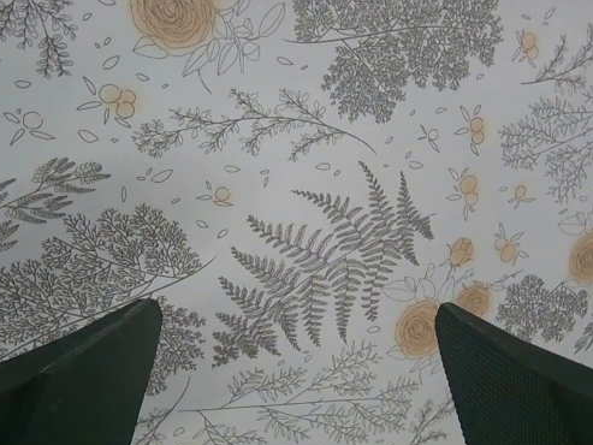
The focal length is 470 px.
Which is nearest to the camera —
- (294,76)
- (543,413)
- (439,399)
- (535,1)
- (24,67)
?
(543,413)

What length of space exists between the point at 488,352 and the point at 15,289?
8.65 inches

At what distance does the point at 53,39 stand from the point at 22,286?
0.118 meters

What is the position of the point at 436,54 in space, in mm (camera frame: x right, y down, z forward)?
(81, -97, 278)

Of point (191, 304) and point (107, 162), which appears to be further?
point (191, 304)

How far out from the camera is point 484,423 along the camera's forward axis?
0.351 ft

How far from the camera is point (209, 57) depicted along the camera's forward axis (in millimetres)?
239

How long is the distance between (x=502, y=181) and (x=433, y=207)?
5.3cm

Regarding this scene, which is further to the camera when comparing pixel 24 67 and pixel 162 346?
pixel 162 346

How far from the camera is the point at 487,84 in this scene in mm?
292

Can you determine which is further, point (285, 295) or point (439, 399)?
point (439, 399)

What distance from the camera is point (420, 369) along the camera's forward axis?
1.030 ft

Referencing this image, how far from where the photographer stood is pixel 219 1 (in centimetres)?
23.7

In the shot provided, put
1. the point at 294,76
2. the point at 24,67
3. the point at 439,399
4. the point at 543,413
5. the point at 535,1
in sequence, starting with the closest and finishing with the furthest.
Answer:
the point at 543,413 < the point at 24,67 < the point at 294,76 < the point at 535,1 < the point at 439,399

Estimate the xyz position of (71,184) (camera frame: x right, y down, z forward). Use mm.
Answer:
(-109, -18, 229)

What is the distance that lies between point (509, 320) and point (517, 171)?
10.6 centimetres

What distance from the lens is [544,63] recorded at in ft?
0.993

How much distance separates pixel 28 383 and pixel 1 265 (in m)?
0.173

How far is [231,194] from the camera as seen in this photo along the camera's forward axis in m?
0.254

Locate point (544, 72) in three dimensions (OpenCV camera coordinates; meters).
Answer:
(0.158, -0.095, 0.304)

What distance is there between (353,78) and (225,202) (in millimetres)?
98

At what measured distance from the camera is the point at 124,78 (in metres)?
0.229

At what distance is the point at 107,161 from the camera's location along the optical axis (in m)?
0.232
